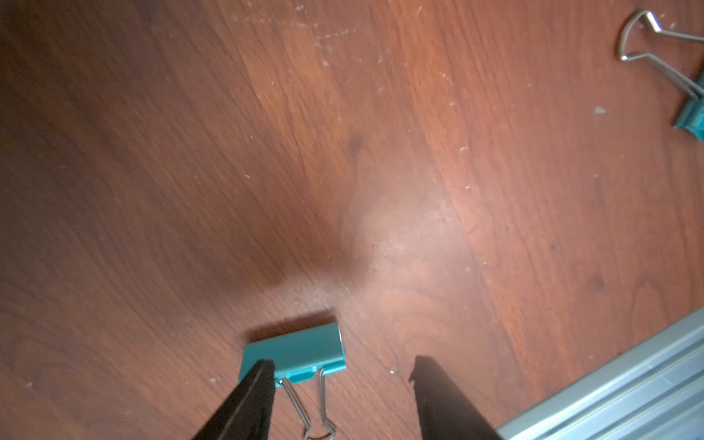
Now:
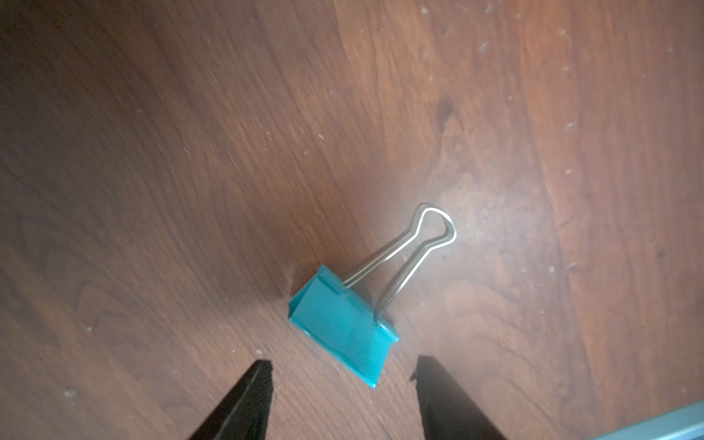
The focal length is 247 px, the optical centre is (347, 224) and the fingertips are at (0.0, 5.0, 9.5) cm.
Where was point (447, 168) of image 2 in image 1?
[365, 193]
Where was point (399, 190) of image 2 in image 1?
[326, 216]
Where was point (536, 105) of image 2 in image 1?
[432, 135]
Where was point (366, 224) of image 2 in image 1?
[300, 249]
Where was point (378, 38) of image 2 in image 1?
[288, 88]
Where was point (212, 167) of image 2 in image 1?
[144, 212]
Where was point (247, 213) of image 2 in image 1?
[185, 251]
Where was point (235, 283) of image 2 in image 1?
[181, 318]
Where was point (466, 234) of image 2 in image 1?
[391, 248]
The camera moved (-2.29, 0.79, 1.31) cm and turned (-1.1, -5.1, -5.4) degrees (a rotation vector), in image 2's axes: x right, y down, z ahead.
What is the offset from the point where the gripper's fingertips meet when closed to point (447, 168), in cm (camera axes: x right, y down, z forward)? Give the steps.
Same point in image 1: (365, 193)
Lens distortion: small
Corrected for the turn = (365, 193) rotated by (1.1, 5.1, 5.4) degrees = (390, 191)
Parallax in x = 390 - 447 = -57 px
Pixels from centre = 390 - 347 = 43 px
Depth = (focal length · move right - pixels from centre · move ahead) / parallax = (247 · (-2.29) - 43 · 1.31) / (-57) = (-565.63 - 56.33) / (-57) = -621.96 / (-57) = 10.9 cm
Right of the camera = (x - centre x) · depth / focal length = (447 - 347) · 10.9 / 247 = 4.4 cm
Down from the camera = (y - centre y) · depth / focal length = (168 - 224) · 10.9 / 247 = -2.5 cm
Offset = (right, down, depth) - fingertips = (4.4, -2.5, 10.9) - (0.0, 5.0, 9.5) = (4.4, -7.5, 1.4) cm
Between the fingers? no
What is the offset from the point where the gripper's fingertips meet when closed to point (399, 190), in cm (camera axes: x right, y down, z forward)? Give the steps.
Same point in image 1: (326, 216)
Lens distortion: small
Corrected for the turn = (326, 216) rotated by (1.1, 5.1, 5.4) degrees = (349, 210)
Parallax in x = 349 - 399 = -50 px
Pixels from centre = 349 - 347 = 2 px
Depth = (focal length · move right - pixels from centre · move ahead) / parallax = (247 · (-2.29) - 2 · 1.31) / (-50) = (-565.63 - 2.62) / (-50) = -568.25 / (-50) = 11.4 cm
Right of the camera = (x - centre x) · depth / focal length = (399 - 347) · 11.4 / 247 = 2.4 cm
Down from the camera = (y - centre y) · depth / focal length = (190 - 224) · 11.4 / 247 = -1.6 cm
Offset = (right, down, depth) - fingertips = (2.4, -1.6, 11.4) - (0.0, 5.0, 9.5) = (2.4, -6.6, 1.9) cm
Between the fingers? no
